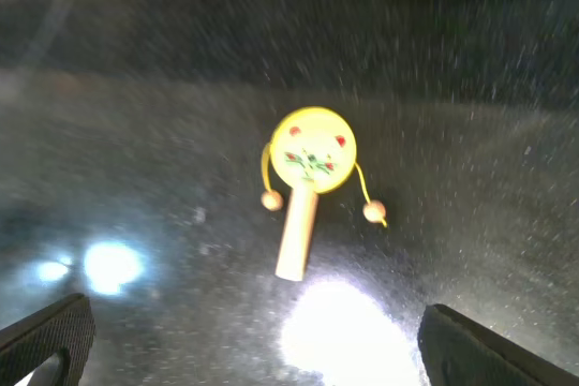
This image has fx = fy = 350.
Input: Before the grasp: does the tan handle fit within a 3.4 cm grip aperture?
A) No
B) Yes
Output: B)
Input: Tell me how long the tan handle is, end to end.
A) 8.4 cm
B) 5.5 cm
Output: B)
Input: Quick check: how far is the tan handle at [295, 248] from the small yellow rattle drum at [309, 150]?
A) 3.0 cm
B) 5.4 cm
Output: B)
